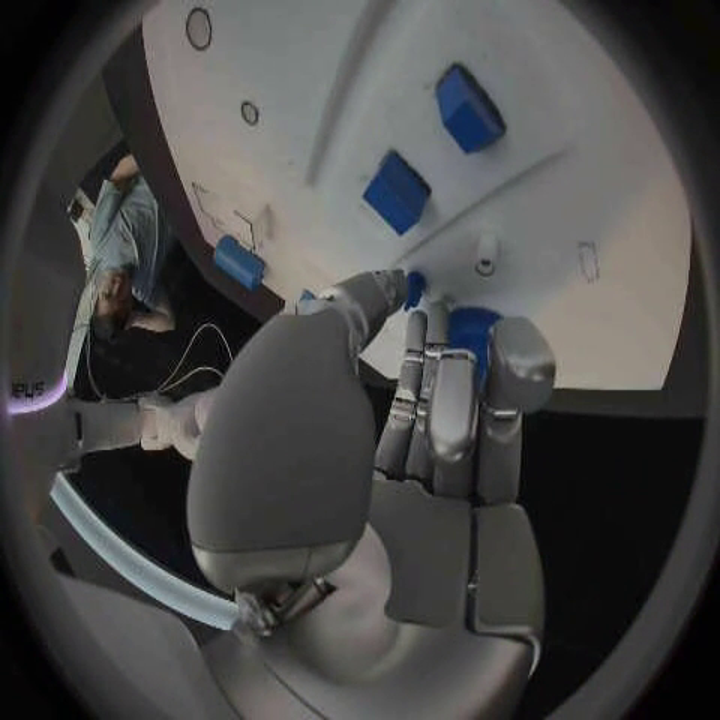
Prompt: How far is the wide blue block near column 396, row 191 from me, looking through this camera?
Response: It's roughly 6.4 cm from the lens.

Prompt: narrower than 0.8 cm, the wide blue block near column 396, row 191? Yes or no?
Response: No.

